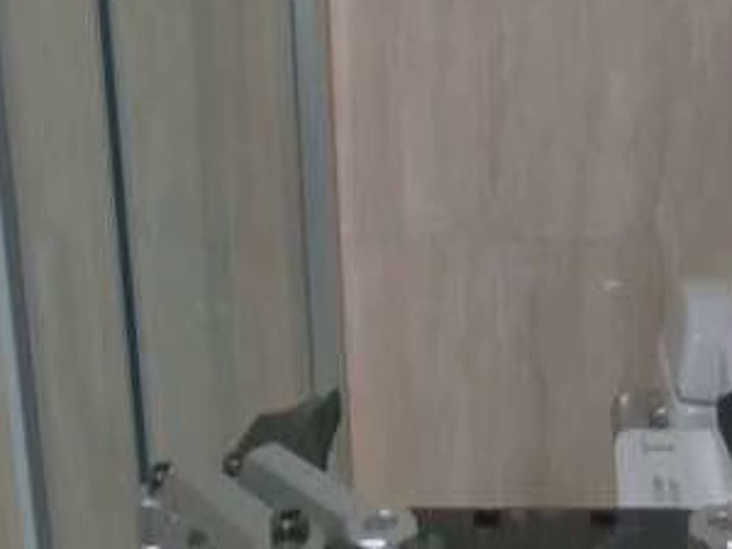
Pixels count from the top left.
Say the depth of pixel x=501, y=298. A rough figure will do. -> approximately 0.88 metres
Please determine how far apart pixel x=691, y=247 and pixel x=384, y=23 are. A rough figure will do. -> approximately 0.39 metres
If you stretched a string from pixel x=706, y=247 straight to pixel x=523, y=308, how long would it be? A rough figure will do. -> approximately 0.21 metres
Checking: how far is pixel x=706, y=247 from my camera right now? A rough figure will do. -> approximately 0.83 metres
